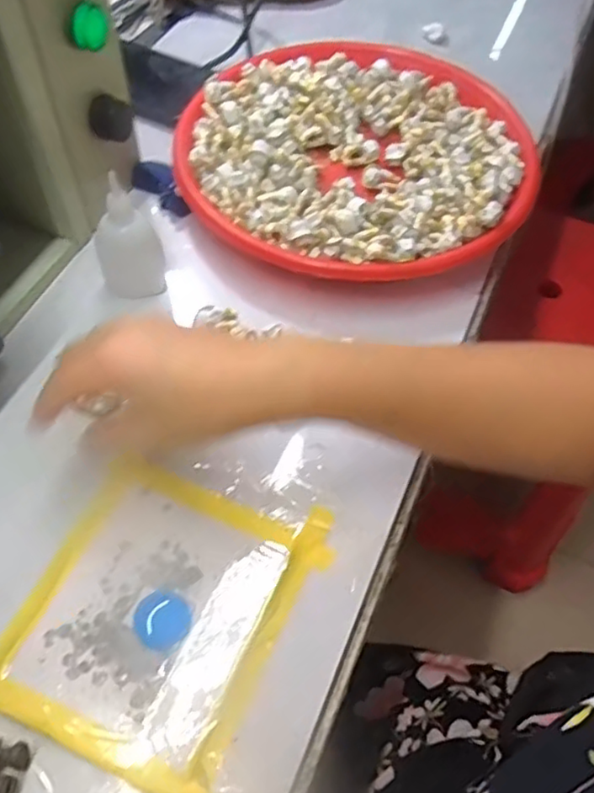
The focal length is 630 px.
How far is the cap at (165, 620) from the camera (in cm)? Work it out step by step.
Edges: (160, 589), (160, 651)
Physical size ~ 3.4 cm
Size in pixels = 651 - 589 = 62 px
Depth = focal length * physical size / size in pixels = 630 * 3.4 / 62 = 34.5 cm
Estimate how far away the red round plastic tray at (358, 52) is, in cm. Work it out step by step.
Edges: (171, 163), (541, 163)
Physical size ~ 31.1 cm
Size in pixels = 541 - 171 = 370 px
Depth = focal length * physical size / size in pixels = 630 * 31.1 / 370 = 53.0 cm
